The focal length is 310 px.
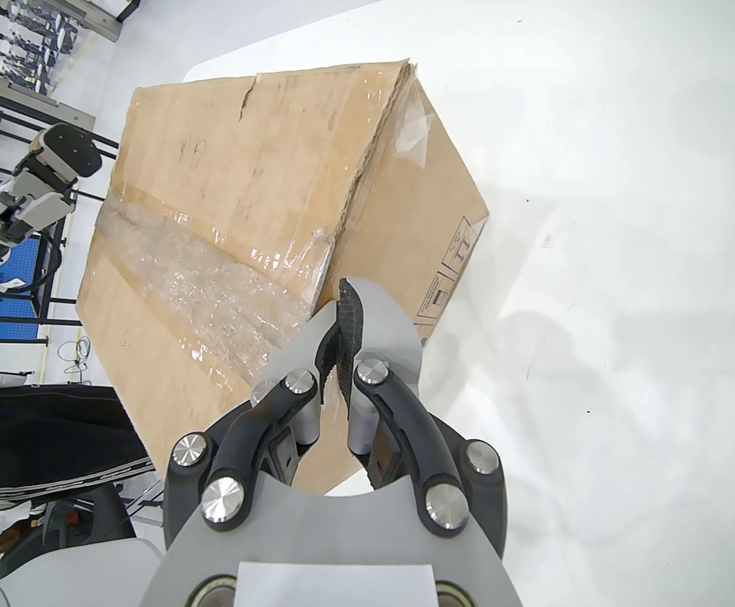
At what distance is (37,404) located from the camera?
1.977ft

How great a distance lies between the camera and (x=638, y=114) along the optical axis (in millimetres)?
192

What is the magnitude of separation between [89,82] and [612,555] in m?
5.08

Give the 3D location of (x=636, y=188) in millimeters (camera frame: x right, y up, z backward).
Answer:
(175, 74, -193)

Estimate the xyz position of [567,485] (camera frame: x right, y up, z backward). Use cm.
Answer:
(13.3, -12.1, -20.3)

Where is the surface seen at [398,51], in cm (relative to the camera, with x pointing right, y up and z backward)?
(3.1, 26.1, -29.8)

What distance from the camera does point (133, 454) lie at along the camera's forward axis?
722 millimetres

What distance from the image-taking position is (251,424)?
7.2cm

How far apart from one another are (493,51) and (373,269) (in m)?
0.25

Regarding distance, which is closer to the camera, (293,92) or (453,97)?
(293,92)

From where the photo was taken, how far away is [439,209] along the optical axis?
16.8 cm

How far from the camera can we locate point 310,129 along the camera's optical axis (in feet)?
0.42

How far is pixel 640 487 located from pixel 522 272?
152mm

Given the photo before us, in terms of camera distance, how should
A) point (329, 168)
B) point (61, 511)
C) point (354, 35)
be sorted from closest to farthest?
point (329, 168) → point (354, 35) → point (61, 511)

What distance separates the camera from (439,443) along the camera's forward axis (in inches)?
2.75

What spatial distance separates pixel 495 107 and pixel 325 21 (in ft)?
0.94

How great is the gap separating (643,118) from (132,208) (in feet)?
1.28

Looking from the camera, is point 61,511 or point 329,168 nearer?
point 329,168

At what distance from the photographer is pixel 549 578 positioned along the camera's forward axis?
0.662ft

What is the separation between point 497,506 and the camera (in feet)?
0.21

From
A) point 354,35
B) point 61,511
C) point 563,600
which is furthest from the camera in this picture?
point 61,511

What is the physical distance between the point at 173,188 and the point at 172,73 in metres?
2.95

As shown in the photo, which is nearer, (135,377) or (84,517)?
(135,377)
